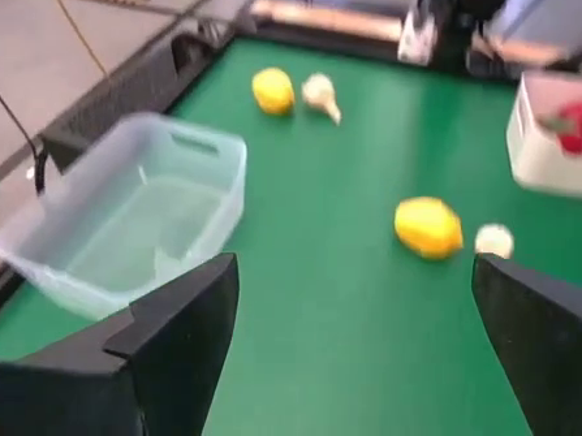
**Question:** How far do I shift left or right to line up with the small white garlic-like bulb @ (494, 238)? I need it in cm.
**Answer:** Something like 16.4 cm to the right.

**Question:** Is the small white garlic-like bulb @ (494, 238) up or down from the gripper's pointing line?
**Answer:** In the gripper frame, pointing straight at the small white garlic-like bulb @ (494, 238) requires the gripper to move down.

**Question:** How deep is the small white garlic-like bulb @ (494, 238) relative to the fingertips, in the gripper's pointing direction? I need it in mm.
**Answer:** The small white garlic-like bulb @ (494, 238) is 292 mm ahead.

